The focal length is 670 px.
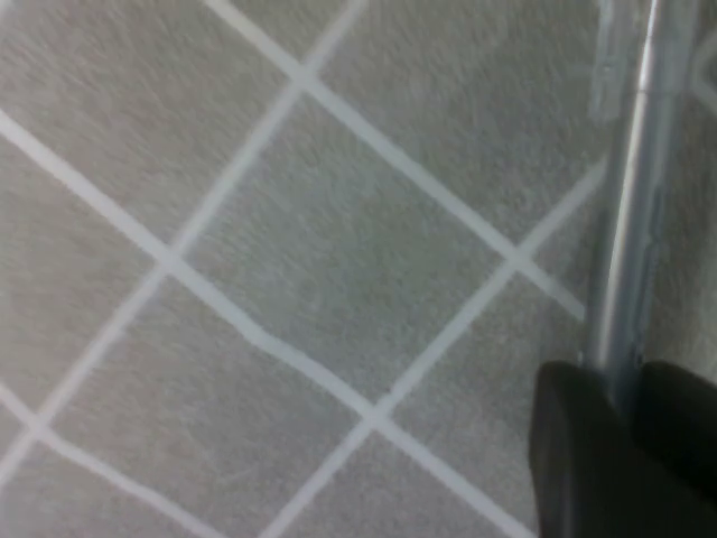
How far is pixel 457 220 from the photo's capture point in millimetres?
125

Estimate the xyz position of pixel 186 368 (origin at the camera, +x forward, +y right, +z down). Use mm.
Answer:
(140, -34, 19)

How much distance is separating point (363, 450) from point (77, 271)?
0.222 feet

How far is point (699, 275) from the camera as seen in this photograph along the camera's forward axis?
0.125m

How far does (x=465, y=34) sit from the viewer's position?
0.117m

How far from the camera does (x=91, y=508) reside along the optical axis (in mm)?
147

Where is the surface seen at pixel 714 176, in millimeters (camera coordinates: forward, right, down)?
(120, 64, -18)

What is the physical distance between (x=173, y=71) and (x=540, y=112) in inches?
2.58

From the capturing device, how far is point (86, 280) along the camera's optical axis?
0.133m

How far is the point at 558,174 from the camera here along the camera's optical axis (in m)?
0.122

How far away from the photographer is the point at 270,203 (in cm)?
12.7

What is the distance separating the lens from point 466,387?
0.136m

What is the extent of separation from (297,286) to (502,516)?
0.065 metres

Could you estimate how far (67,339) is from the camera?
13.7cm

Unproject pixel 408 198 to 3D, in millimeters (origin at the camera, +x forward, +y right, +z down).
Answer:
(125, 11, -14)

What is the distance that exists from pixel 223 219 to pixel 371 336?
1.44 inches

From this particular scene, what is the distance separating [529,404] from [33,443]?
0.337ft

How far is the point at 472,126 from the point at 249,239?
4.6cm
